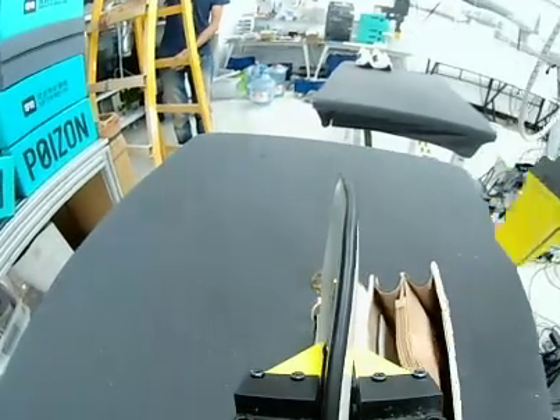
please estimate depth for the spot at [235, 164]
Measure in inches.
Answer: 24.2
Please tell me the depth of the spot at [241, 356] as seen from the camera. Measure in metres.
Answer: 0.277
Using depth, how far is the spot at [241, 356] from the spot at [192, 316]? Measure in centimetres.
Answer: 8.0
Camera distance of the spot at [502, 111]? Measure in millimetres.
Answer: 3689
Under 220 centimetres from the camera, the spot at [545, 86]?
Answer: No.
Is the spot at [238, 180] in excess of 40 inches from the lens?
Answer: No.
